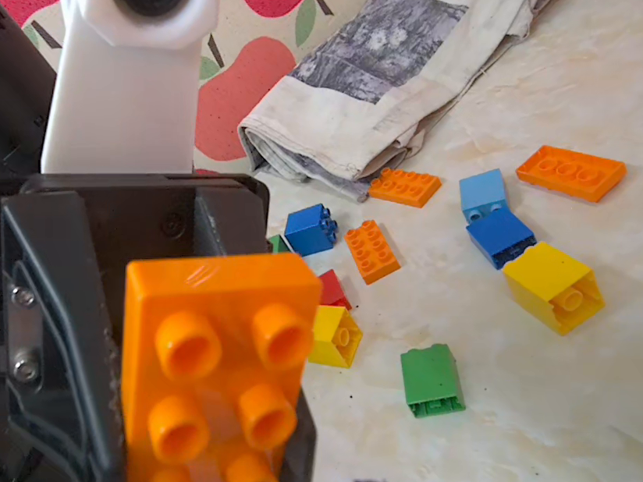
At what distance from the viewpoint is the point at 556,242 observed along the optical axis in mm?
441

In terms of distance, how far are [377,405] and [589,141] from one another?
26.9cm

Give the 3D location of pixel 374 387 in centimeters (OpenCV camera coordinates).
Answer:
(3.3, 9.9, 41.3)

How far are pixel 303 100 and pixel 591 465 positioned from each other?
44.5 cm

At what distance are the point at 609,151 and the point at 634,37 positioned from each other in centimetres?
15.1

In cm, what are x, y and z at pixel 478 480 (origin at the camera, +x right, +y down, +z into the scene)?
(8.2, 12.7, 34.2)

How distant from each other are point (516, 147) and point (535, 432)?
0.260 m

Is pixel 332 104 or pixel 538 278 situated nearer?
pixel 538 278

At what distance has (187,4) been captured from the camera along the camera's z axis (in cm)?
11.5

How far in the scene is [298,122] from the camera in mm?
629

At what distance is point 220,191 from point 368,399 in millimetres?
302

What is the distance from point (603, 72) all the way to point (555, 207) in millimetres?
161

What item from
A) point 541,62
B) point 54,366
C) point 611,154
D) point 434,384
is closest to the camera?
point 54,366

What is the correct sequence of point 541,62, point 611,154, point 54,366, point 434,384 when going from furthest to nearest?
1. point 541,62
2. point 611,154
3. point 434,384
4. point 54,366

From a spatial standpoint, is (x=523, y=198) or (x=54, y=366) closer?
(x=54, y=366)

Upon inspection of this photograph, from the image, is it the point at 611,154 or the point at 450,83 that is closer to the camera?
the point at 611,154

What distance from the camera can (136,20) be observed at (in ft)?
0.369

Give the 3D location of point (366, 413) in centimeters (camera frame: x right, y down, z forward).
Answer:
(2.6, 11.3, 40.0)

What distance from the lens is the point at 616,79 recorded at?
0.538 metres

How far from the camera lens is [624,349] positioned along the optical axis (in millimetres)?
365

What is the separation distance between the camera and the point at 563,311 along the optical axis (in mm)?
384

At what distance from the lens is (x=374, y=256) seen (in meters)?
0.498

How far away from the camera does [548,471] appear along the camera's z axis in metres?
0.332
